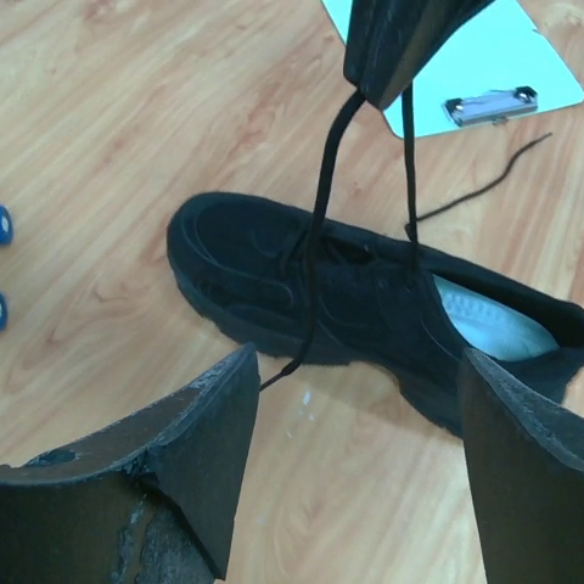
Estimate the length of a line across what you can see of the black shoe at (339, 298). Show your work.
Physical size ≈ 25.8 cm
Edges: (167, 229), (565, 389)
Size in the image = √((565 - 167)² + (389 - 229)²) = 429 px
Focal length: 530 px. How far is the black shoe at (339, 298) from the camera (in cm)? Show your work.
Depth = focal length × physical size / size in the image = 530 × 25.8 / 429 = 31.9 cm
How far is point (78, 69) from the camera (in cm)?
44.2
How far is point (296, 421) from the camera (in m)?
0.346
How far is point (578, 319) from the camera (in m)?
0.285
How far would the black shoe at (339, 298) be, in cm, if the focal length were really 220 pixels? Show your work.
Depth = focal length × physical size / size in the image = 220 × 25.8 / 429 = 13.2 cm
